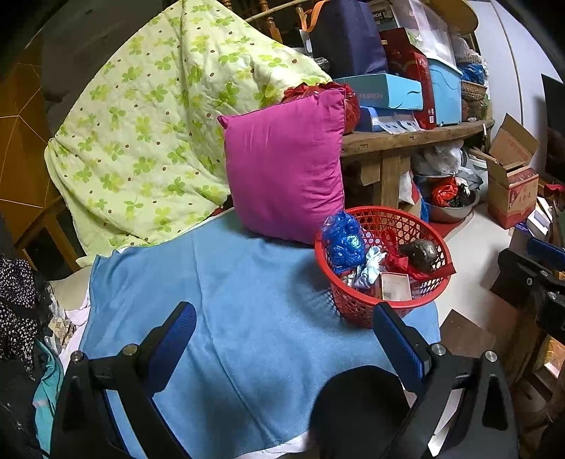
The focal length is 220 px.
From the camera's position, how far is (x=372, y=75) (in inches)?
17.67

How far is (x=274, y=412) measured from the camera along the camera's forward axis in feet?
0.863

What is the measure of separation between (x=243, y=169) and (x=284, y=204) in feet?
0.481

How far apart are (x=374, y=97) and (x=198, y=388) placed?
829mm

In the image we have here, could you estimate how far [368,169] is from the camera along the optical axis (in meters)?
0.567

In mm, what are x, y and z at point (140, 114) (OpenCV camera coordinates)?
(-718, -645, 780)

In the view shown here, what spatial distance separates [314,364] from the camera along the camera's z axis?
1.049 ft

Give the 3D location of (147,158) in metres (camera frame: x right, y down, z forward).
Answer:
(-0.682, -0.423, 0.881)

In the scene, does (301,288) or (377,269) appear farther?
(301,288)

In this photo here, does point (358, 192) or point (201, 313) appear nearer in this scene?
point (201, 313)

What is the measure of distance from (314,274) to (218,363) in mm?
283

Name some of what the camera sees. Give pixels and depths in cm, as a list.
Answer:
- blue cloth [226,303]: 46.4 cm
- pink pillow [285,169]: 44.7 cm

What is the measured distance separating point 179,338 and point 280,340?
306 mm

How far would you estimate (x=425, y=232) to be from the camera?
1.159 ft

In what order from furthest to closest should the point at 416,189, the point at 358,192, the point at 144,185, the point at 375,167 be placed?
the point at 144,185 → the point at 416,189 → the point at 358,192 → the point at 375,167

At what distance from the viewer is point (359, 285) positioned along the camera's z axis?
13.34 inches

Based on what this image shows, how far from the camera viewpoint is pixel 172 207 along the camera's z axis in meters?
0.923

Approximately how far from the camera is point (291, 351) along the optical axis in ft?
1.140
